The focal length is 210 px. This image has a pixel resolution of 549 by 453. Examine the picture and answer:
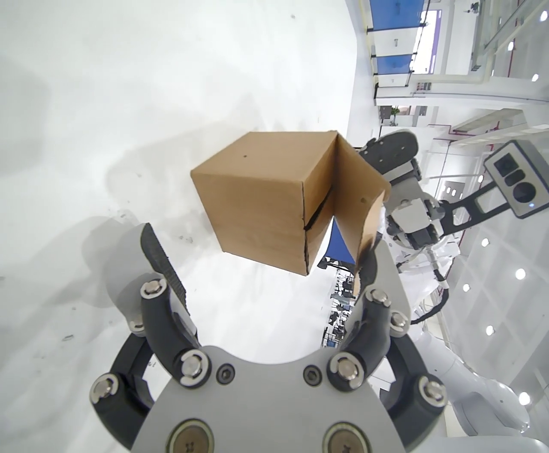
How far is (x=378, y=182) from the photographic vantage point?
0.098 m

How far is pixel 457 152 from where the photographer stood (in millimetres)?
4857

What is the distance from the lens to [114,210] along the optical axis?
100mm

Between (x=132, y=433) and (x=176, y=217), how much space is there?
0.108 m

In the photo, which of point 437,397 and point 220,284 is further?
point 220,284

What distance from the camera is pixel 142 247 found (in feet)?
0.271

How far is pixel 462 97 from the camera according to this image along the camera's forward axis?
12.524ft

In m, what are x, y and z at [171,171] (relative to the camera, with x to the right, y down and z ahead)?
(-0.059, -0.037, 0.125)

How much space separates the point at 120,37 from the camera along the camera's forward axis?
0.278ft

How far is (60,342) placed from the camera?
0.088m

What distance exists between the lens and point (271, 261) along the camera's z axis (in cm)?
16.3

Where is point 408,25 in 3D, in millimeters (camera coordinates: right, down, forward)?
(2573, -3769, 3348)

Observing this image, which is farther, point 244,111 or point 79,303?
point 244,111

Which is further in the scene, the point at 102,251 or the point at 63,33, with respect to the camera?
the point at 102,251

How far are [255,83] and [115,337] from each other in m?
0.220

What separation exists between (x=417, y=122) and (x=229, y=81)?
22.670 ft

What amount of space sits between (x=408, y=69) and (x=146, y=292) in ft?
20.908

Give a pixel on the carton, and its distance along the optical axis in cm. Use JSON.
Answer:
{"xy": [258, 201], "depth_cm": 12.7}
